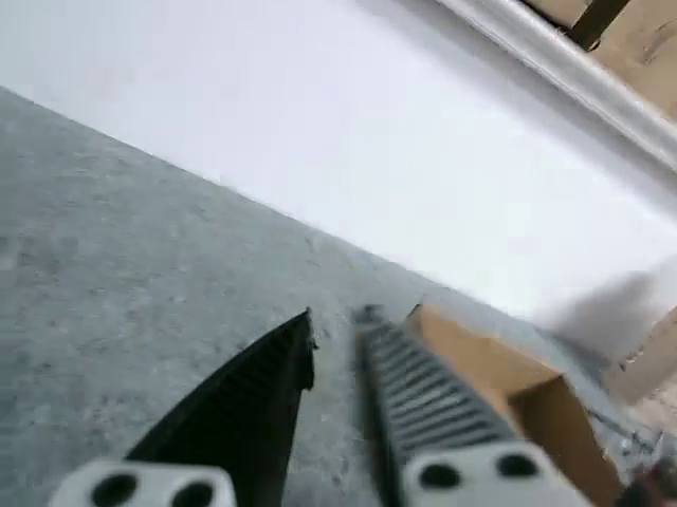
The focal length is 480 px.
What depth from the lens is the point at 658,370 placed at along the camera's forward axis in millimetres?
547

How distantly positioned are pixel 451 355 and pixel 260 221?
20.6 cm

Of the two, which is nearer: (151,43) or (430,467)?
(430,467)

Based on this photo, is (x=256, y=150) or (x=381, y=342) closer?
(x=381, y=342)

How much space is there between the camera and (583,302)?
0.599m

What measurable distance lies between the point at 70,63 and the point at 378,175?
28.1 centimetres

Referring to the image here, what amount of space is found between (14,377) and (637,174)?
564 mm

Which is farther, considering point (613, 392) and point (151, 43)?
point (613, 392)

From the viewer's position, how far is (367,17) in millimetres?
394

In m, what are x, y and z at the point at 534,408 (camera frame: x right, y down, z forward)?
(0.171, 0.134, 0.418)

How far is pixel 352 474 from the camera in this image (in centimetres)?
27.2

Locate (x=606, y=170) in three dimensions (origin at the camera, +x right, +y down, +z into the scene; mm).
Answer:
(280, -88, 501)

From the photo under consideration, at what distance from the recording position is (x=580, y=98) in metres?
0.445

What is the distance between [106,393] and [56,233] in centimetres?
11.9

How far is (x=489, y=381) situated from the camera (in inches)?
16.21

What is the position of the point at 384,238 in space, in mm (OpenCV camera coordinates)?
(49, -18, 514)

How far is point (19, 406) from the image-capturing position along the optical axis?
20.4 centimetres

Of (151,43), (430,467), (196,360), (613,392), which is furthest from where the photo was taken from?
(613,392)

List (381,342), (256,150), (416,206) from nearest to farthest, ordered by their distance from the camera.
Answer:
(381,342)
(256,150)
(416,206)

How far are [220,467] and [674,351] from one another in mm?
613

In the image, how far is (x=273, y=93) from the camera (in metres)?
0.418

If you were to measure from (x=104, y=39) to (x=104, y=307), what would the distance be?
23.6 centimetres

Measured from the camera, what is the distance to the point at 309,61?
40.8cm
